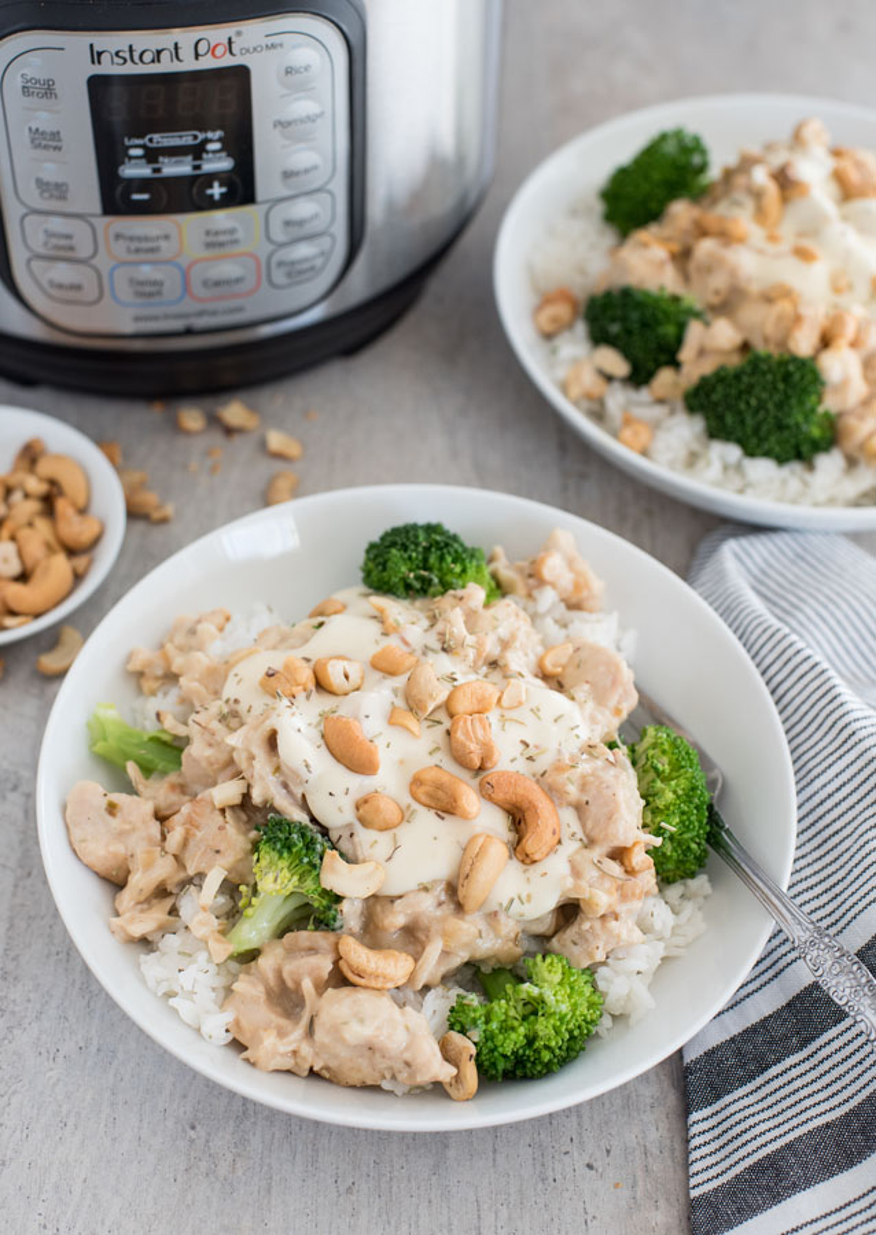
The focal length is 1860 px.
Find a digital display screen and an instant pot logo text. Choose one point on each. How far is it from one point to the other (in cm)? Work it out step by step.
Digital display screen: pixel (173, 140), depth ~ 66.1 cm
Instant pot logo text: pixel (177, 51), depth ~ 63.3 cm
Offset across the image ~ 2.4 cm
Depth offset = 66.1 - 63.3 = 2.8 cm
Distance = sqrt(offset across the image**2 + depth offset**2) = sqrt(2.4**2 + 2.8**2) = 3.7 cm
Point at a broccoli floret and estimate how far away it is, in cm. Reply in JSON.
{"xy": [672, 800], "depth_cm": 60.6}
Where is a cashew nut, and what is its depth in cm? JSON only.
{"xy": [525, 813], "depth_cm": 58.0}
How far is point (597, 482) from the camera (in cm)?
79.2
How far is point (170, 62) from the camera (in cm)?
63.5
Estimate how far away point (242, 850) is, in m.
0.59
